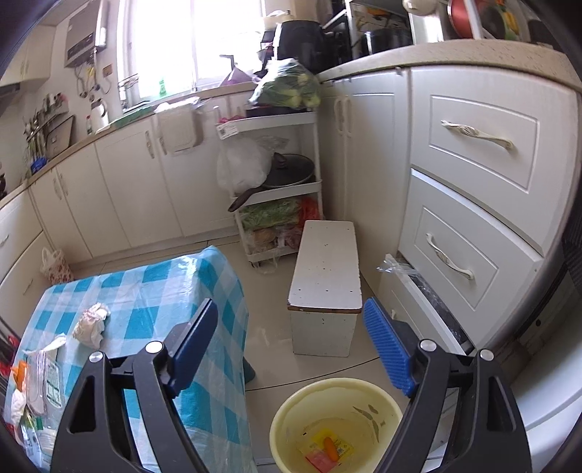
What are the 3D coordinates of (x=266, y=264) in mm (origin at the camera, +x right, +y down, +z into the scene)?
(-111, 93, 1004)

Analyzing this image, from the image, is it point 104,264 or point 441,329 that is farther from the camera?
point 104,264

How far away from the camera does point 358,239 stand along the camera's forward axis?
0.769 metres

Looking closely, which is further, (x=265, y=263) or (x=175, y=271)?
(x=265, y=263)

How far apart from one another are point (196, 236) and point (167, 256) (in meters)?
0.207

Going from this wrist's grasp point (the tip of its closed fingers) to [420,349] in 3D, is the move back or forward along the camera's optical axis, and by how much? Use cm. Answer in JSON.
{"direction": "back", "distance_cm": 6.4}

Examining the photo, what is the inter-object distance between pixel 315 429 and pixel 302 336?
0.882ft

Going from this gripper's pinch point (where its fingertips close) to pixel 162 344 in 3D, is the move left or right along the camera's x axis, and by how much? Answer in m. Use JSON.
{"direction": "left", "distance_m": 0.049}

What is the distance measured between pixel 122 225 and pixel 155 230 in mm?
220

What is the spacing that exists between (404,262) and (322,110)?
0.659m

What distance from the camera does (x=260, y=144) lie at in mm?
777

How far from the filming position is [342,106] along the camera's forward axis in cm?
61.9

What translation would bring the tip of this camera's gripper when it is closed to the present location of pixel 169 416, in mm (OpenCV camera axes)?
(-34, 10, -89)

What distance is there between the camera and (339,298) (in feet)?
1.596

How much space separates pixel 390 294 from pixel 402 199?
0.795 ft

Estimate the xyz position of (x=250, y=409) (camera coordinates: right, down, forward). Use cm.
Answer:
(-11.5, 46.4, 49.6)

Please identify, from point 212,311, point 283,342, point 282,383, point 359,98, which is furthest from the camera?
point 283,342

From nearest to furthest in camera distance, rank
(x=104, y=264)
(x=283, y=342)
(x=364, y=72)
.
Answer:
1. (x=364, y=72)
2. (x=283, y=342)
3. (x=104, y=264)

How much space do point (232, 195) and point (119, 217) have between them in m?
0.743

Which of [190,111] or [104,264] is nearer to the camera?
[190,111]

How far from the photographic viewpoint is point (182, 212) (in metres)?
1.038

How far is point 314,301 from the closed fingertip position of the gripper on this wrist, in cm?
37.4

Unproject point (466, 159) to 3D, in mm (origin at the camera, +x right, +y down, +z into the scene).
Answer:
(274, -132, 250)

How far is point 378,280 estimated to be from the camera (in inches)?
25.67

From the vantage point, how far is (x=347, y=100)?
571mm

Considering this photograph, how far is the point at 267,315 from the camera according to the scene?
0.777 m

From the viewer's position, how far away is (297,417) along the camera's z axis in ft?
1.118
